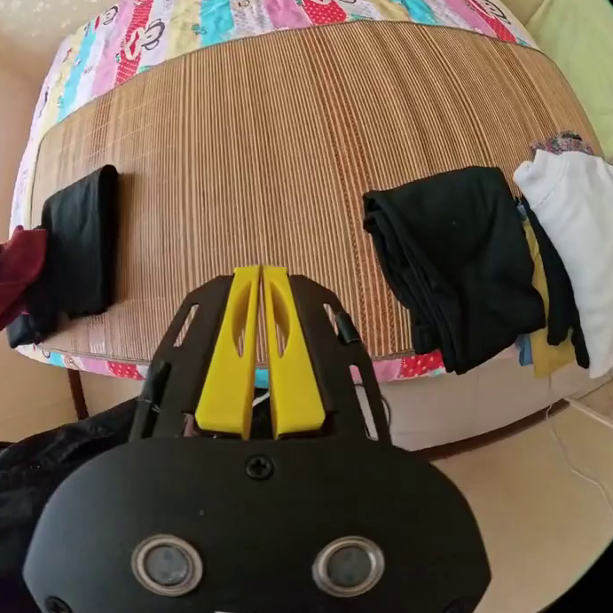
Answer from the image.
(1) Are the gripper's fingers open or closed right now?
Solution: The gripper is closed, with its two yellow fingers meeting at the tips.
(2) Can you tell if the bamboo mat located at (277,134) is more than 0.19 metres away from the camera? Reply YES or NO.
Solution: YES.
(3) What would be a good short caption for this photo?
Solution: Gripper facing clothes on a bed
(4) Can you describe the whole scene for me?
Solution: A black gripper with yellow fingers points toward a bed topped with a brown slatted mat over a colorful patterned sheet. Dark and red fabric sits on the left side, and a black folded garment lies on the right beside white, yellow and other dark clothes. The middle of the mat is empty, and a pale floor shows below the bed.
